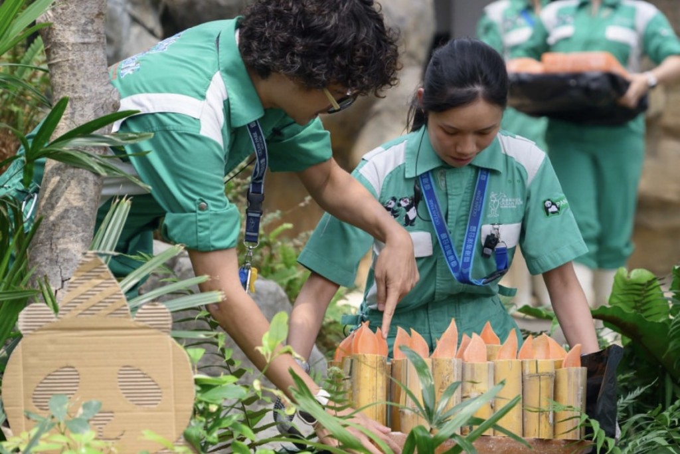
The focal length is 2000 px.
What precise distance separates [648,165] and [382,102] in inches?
153

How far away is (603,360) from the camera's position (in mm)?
4895

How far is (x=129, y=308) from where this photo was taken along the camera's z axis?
3609mm

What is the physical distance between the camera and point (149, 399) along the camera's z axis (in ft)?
11.7

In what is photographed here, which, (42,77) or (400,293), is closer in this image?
(400,293)

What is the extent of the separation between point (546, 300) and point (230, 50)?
10.0 m

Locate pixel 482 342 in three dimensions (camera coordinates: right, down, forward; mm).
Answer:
(343, 279, 4816)

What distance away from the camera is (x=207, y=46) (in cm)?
502

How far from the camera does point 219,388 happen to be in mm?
3703

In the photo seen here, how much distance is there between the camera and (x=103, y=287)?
3588mm

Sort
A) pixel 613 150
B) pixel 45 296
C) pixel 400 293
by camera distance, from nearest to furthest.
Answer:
pixel 45 296 → pixel 400 293 → pixel 613 150

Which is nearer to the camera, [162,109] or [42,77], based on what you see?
[162,109]

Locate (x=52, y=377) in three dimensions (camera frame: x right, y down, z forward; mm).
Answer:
(-518, 272, 3600)

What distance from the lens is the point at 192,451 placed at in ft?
12.3

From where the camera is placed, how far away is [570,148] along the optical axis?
489 inches

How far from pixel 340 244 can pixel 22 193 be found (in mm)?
1273

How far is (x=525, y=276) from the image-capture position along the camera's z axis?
15133 mm

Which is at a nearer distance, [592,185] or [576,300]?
[576,300]

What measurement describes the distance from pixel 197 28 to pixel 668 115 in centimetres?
1505

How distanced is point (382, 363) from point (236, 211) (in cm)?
52

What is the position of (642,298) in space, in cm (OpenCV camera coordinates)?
(101, 24, 670)

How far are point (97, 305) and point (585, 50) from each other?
8.86 meters

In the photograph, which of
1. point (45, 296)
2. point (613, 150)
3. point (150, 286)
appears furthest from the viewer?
point (613, 150)
